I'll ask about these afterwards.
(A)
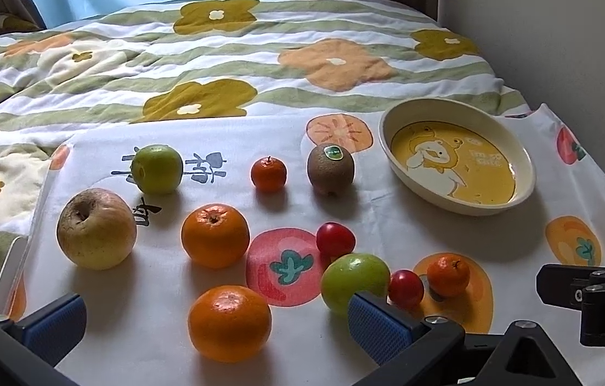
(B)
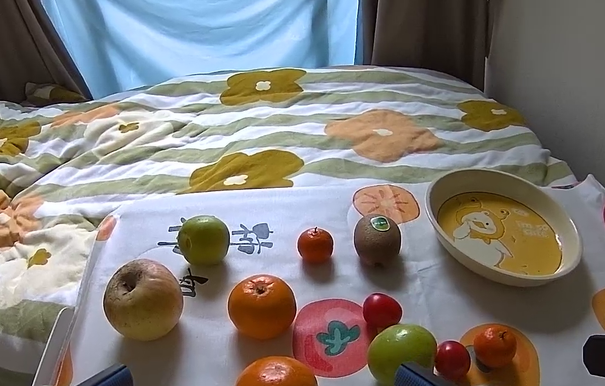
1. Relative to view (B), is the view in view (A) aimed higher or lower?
lower
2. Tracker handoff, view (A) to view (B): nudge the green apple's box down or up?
down
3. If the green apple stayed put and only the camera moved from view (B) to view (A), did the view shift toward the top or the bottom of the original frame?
the bottom
